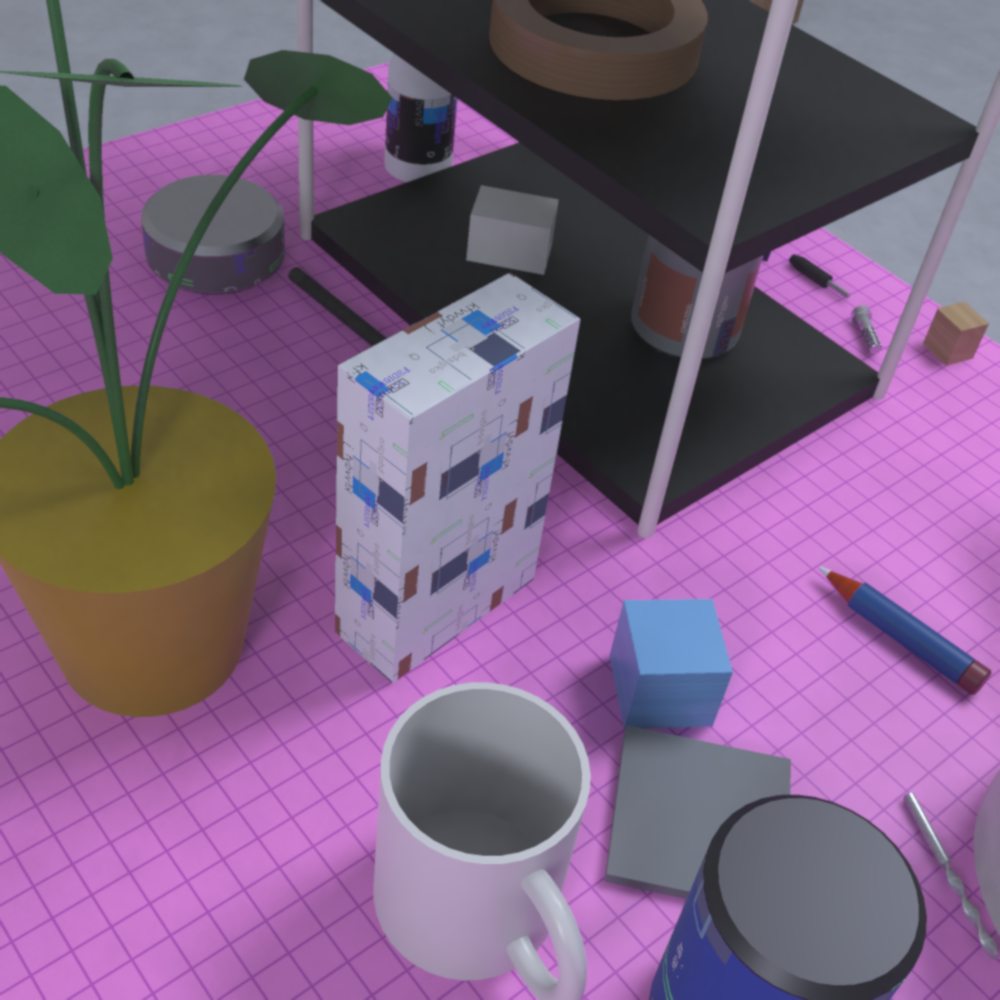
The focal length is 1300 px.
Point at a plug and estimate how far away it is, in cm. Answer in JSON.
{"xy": [816, 274], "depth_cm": 85.0}
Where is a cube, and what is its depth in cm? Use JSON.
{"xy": [669, 663], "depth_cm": 57.0}
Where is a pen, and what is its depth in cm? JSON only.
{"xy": [336, 307], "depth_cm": 77.5}
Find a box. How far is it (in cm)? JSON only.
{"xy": [446, 469], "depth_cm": 52.3}
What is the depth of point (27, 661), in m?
0.59
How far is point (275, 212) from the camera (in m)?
0.79
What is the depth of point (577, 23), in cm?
69.4
